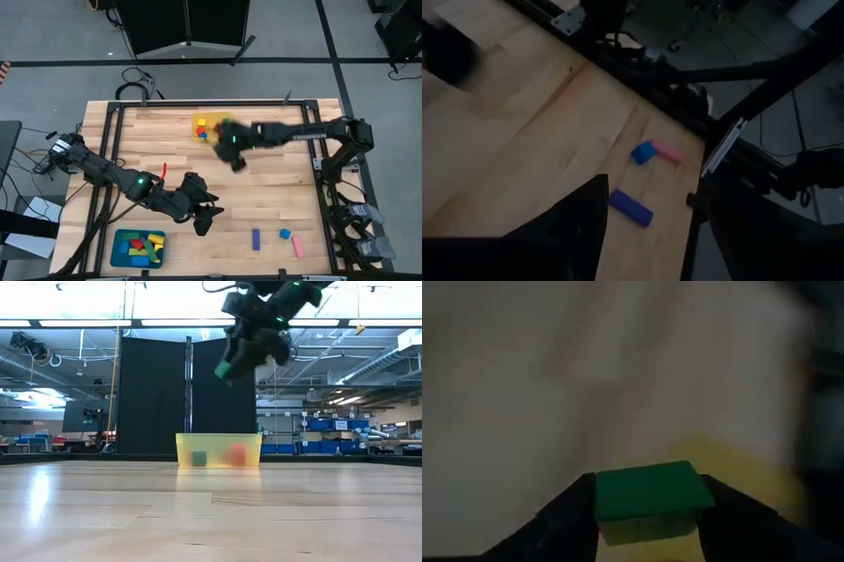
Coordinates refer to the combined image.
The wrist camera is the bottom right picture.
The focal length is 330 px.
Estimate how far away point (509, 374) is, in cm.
24.6
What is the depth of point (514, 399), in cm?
24.5
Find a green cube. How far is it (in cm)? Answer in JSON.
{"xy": [651, 494], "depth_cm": 8.8}
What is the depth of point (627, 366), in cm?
29.7
